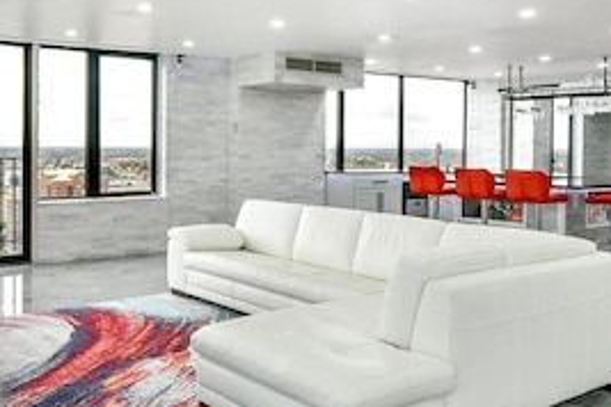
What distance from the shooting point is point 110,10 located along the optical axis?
5.36m

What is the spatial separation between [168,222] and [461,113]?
6213mm

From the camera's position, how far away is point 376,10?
5808mm

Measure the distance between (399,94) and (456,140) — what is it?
1.60 m

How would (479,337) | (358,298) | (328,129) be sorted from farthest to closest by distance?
(328,129) > (358,298) > (479,337)

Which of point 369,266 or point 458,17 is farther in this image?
point 458,17

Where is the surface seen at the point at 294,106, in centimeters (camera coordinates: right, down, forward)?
(-21, -133, 907)

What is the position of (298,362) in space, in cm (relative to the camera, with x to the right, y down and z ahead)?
(-5, 62, 270)

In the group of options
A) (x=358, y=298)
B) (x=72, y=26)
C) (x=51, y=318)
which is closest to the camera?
(x=358, y=298)

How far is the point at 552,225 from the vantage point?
26.4ft

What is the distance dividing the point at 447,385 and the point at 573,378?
1.00 meters

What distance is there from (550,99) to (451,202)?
2297mm

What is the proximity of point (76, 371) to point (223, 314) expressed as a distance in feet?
5.33

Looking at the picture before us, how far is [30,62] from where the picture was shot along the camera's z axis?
6893 millimetres

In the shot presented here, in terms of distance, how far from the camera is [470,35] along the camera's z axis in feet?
23.8

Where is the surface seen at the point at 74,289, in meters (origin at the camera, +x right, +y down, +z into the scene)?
(-2.10, 0.78, 5.76)

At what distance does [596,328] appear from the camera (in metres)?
3.67

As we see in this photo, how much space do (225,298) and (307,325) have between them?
1950mm

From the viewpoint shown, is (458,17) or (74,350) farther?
(458,17)

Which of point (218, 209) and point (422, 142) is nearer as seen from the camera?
point (218, 209)

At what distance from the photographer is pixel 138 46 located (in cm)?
738

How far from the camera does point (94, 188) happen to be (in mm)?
7568

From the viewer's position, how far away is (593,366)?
3693mm
